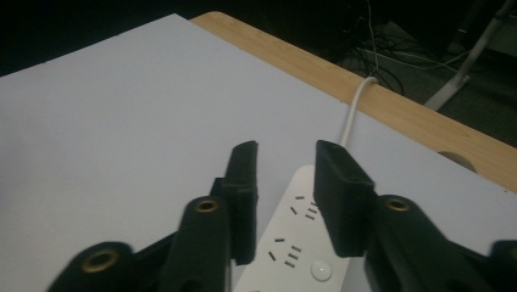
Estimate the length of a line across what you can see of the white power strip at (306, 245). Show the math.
True size ≈ 6.4 cm
Edge pixels: (268, 226), (346, 266)
Size in the image = √((346 - 268)² + (266 - 226)²) = 88 px
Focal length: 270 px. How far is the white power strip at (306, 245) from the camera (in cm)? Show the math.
Depth = focal length · true size / size in the image = 270 · 6.4 / 88 = 19.6 cm
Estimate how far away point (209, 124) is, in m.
0.332
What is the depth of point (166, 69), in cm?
41.2
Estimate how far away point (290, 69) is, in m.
0.427
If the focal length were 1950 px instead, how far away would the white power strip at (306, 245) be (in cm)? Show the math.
Depth = focal length · true size / size in the image = 1950 · 6.4 / 88 = 141.8 cm
